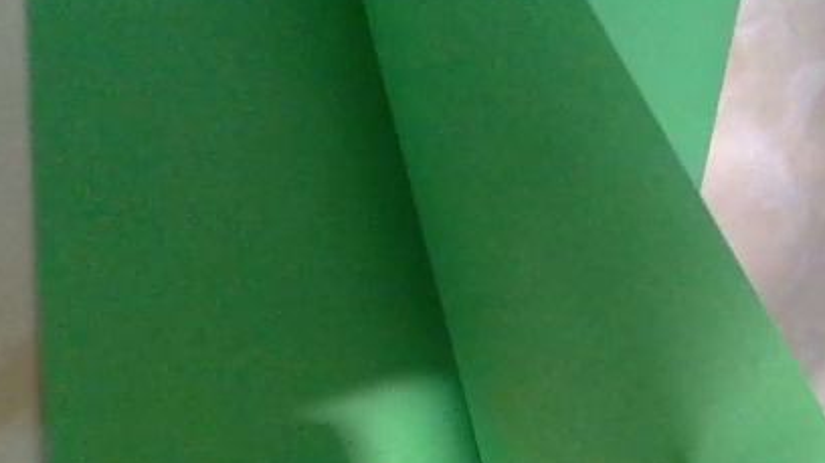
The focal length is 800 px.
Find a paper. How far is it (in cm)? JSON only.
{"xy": [271, 320], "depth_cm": 8.0}
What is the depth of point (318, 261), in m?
0.08
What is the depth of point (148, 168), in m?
0.07
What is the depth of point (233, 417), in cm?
8.0
